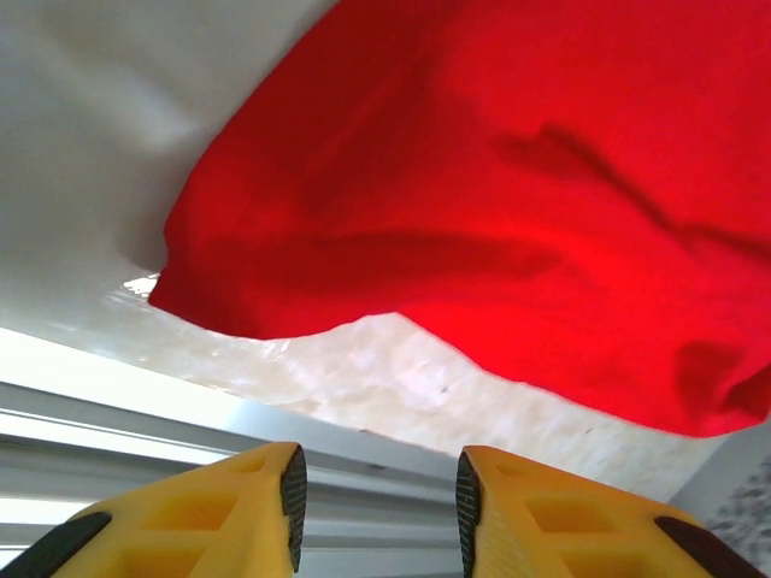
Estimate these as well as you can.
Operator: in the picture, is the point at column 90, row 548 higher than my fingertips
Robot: No.
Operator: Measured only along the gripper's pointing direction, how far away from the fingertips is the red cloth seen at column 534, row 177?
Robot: Looks like 0.079 meters.
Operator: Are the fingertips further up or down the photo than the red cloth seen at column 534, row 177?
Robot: In the photo, the fingertips appear further down.
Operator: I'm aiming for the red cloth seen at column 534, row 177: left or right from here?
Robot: Going by the photo, right.
